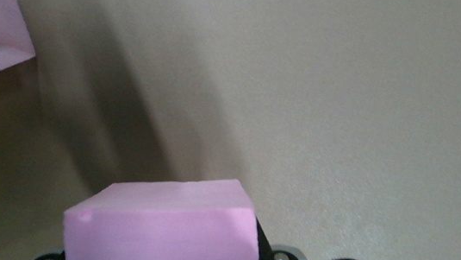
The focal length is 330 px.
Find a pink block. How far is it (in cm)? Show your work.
Position in the image: (166, 244)
Edge pixels: (65, 244), (257, 244)
Size in the image = 257 - 65 = 192 px
Actual size ~ 6.2 cm
Distance = focal length * actual size / size in the image = 330 * 6.2 / 192 = 10.7 cm
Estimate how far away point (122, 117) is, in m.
0.218
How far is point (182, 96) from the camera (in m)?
0.216
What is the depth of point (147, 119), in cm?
21.7
